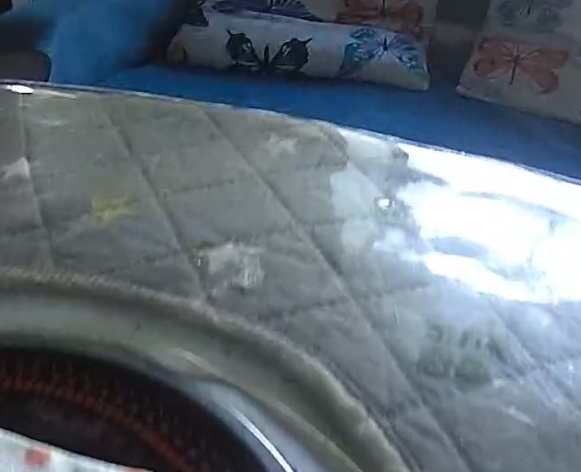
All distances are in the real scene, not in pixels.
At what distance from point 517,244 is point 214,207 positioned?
142 millimetres

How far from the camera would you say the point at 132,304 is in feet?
0.82

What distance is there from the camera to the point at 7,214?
1.021 ft

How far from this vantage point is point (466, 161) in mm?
368

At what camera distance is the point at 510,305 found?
25.6 cm

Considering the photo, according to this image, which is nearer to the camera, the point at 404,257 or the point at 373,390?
the point at 373,390

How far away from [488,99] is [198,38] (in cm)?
67.2

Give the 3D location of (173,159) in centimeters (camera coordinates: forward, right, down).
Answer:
(36.0, -6.3, -4.3)

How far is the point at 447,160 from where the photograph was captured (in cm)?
37.0

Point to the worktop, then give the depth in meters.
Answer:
(216,201), 0.318 meters

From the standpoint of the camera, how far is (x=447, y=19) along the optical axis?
1.56m

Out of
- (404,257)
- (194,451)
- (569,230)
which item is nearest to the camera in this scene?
(194,451)

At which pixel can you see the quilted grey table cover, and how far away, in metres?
(127, 219), 0.305 metres

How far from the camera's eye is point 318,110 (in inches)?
51.66

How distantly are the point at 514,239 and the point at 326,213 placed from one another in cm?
8.9

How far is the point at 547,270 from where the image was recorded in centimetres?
27.9

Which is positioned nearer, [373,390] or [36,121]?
[373,390]

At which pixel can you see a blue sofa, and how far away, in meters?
[484,129], 1.292 meters

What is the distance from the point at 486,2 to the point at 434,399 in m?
1.51

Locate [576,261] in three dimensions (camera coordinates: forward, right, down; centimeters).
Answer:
(28.7, 13.1, 0.7)
